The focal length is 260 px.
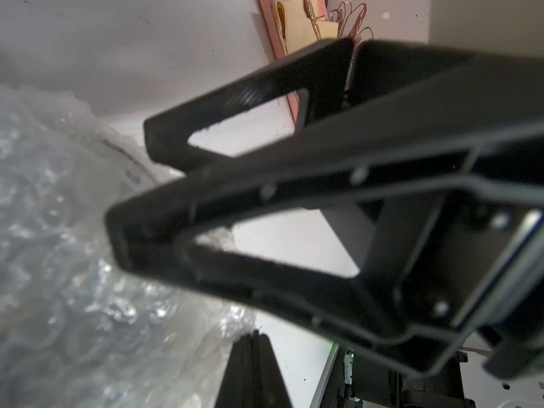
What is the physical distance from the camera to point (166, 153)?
88mm

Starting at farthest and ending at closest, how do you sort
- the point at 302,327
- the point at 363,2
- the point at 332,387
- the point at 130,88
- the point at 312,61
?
1. the point at 363,2
2. the point at 332,387
3. the point at 130,88
4. the point at 312,61
5. the point at 302,327

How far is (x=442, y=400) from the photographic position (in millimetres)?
312

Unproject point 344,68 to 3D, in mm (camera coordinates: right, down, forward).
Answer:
(26, -47, 98)

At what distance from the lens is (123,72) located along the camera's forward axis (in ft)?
0.524

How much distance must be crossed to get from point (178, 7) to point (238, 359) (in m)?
0.247

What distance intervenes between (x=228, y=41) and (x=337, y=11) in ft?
1.283

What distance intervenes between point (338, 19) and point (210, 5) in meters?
0.395

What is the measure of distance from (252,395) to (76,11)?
0.651ft

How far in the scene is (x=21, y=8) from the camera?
4.57 inches

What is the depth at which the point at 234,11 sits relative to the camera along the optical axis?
27.9 cm

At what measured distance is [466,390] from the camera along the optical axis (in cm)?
30.8

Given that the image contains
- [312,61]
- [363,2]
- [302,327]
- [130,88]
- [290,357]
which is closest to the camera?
[302,327]

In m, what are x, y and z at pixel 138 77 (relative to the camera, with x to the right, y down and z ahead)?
(-0.092, -0.081, 0.168)

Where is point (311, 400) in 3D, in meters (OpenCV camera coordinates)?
(0.045, 0.219, 0.319)

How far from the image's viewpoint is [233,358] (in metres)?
0.079

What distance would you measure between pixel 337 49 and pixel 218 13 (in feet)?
0.725

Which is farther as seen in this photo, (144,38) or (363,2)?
(363,2)

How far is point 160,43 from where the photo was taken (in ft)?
0.616

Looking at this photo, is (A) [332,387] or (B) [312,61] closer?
(B) [312,61]

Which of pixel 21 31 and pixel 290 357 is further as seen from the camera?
pixel 290 357

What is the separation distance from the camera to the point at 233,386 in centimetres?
6.8

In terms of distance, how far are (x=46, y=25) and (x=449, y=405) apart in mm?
464
